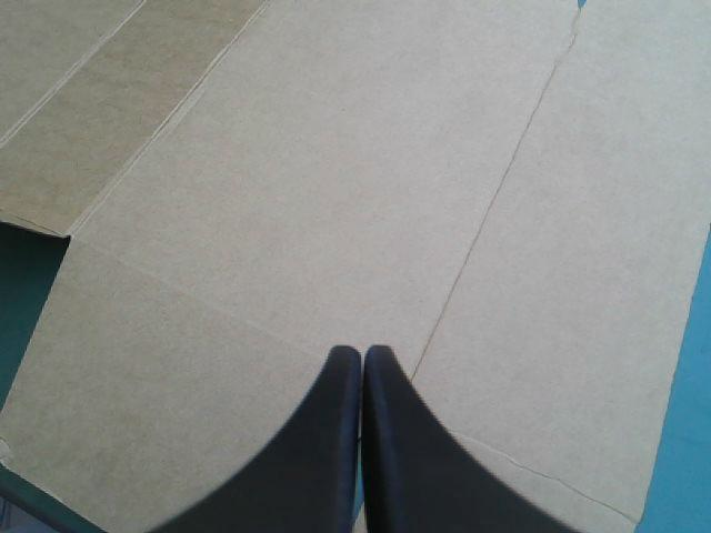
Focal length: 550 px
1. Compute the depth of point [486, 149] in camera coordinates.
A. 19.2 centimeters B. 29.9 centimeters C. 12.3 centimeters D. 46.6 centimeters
B
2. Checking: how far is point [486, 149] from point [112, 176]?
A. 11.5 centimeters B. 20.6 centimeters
B
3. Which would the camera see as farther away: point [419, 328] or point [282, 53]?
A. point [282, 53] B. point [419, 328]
A
